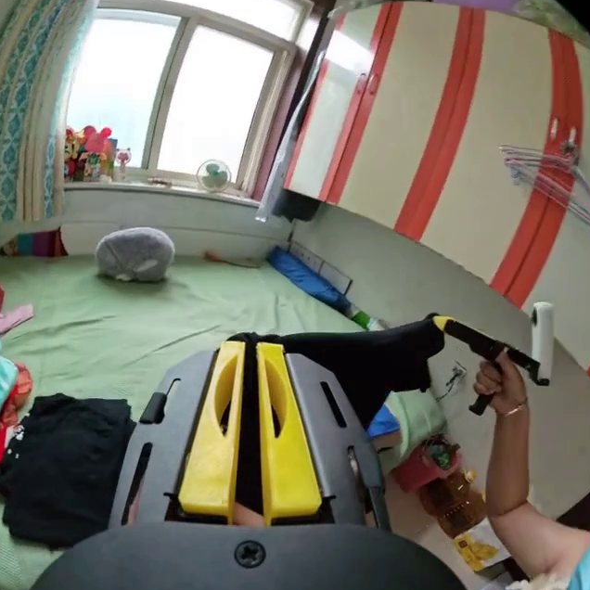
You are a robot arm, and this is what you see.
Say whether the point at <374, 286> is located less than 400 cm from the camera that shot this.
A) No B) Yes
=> B) Yes
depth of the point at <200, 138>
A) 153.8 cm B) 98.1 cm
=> A) 153.8 cm
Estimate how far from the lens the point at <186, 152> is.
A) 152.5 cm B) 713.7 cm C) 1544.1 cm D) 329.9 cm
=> A) 152.5 cm
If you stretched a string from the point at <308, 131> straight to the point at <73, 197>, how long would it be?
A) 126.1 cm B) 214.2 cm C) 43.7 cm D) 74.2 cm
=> A) 126.1 cm
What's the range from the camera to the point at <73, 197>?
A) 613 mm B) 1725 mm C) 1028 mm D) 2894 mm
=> C) 1028 mm
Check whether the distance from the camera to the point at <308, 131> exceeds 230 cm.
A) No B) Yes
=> A) No
